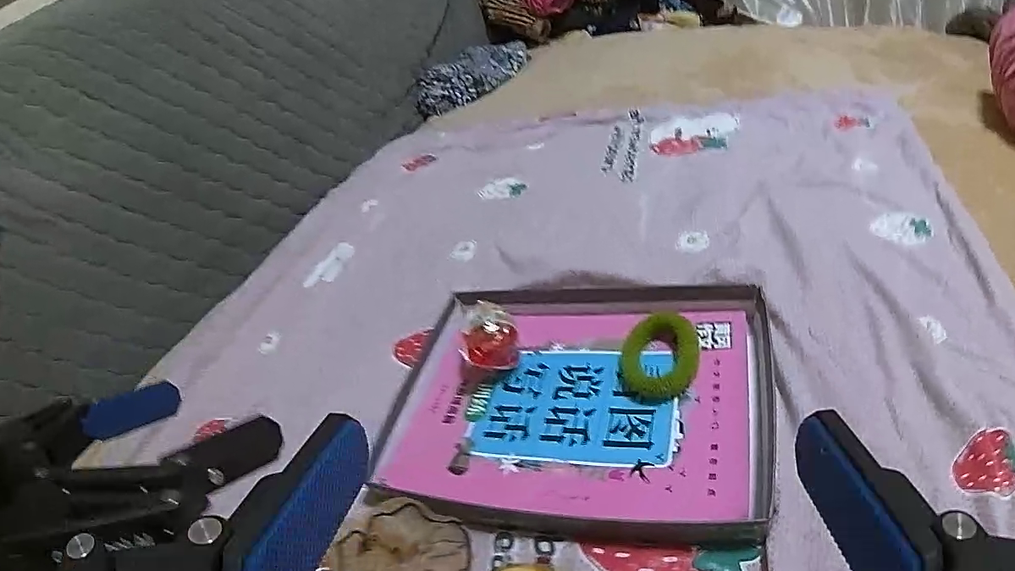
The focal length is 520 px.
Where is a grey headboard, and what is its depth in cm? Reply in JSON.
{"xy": [192, 111], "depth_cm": 66.2}
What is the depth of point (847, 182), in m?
0.58
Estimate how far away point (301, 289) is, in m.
0.63
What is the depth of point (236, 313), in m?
0.60
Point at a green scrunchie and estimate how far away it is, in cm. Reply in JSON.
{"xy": [672, 329], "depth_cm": 44.4}
